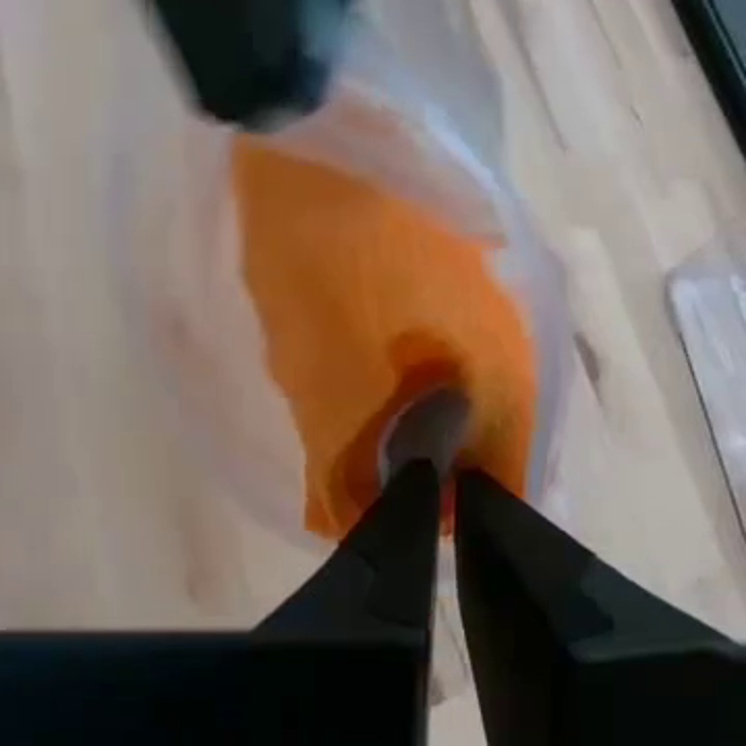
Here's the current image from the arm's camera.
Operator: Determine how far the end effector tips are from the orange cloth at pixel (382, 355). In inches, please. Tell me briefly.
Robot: approx 1.0 inches
